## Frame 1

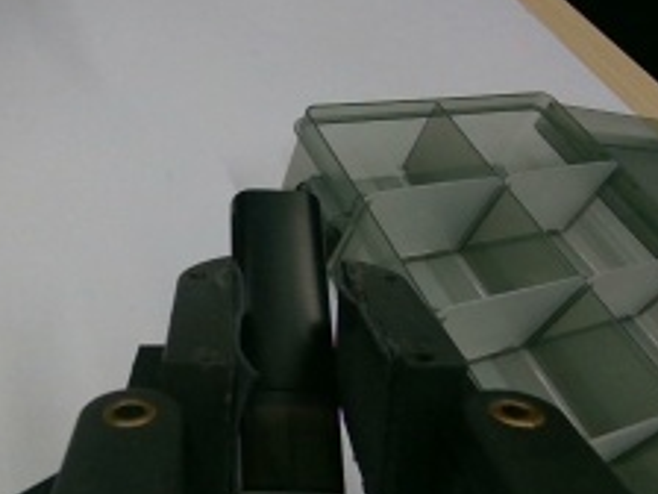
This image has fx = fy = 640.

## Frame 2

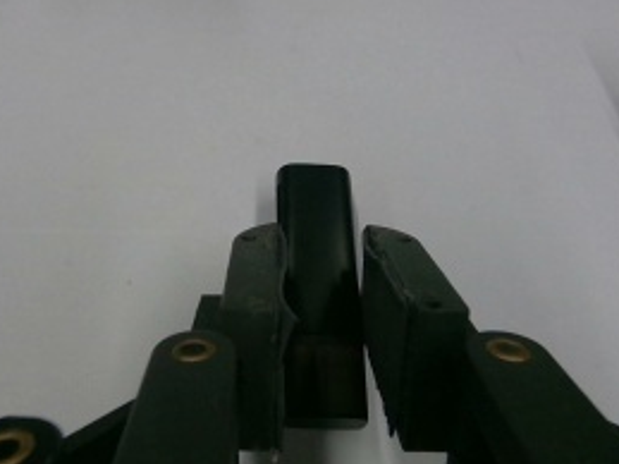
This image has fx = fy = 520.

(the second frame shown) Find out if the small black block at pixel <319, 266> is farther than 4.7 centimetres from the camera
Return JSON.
{"result": true}
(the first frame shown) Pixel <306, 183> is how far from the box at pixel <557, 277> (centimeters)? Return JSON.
{"result_cm": 9}
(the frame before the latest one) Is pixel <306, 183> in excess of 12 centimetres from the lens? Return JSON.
{"result": true}
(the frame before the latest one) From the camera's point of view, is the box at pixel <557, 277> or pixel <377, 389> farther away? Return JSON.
{"result": "box at pixel <557, 277>"}
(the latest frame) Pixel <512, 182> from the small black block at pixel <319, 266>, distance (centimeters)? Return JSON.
{"result_cm": 8}
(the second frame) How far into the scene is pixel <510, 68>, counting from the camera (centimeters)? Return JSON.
{"result_cm": 17}
